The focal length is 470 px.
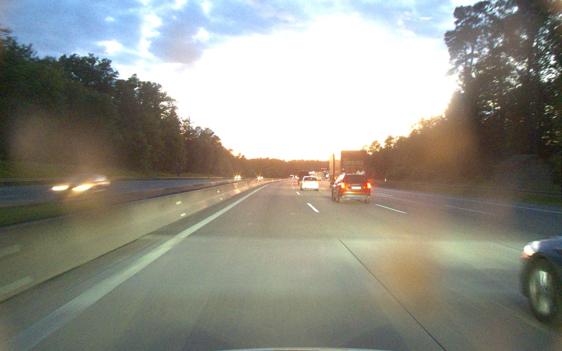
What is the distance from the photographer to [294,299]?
236 inches

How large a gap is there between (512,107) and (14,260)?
7515cm

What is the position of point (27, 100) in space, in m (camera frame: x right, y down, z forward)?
(-39.09, -10.48, 71.74)

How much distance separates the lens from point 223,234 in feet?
40.4

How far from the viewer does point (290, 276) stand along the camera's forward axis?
24.0 ft

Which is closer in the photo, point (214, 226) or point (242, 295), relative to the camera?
point (242, 295)

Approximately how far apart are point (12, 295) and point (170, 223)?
8563 mm

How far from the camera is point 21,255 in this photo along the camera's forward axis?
20.5ft

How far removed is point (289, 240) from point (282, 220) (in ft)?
16.5

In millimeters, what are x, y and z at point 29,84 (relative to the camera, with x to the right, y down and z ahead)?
(-38365, -12575, 70778)

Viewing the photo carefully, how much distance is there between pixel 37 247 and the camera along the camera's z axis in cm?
674

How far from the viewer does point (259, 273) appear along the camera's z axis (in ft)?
24.6

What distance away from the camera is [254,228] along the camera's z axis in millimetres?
13969

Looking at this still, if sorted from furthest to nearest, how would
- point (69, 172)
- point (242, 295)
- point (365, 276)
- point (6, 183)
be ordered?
1. point (69, 172)
2. point (6, 183)
3. point (365, 276)
4. point (242, 295)

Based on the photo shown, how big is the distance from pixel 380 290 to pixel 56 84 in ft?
276

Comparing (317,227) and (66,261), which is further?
(317,227)

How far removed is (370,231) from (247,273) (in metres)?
6.58

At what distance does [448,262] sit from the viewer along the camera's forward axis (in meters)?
8.81

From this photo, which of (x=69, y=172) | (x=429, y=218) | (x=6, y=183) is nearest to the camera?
(x=429, y=218)

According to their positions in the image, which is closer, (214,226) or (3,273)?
(3,273)

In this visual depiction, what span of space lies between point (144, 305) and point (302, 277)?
8.33 ft

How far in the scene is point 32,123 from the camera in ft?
238

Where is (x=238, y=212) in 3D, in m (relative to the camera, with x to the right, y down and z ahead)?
(-2.02, 1.61, 20.22)
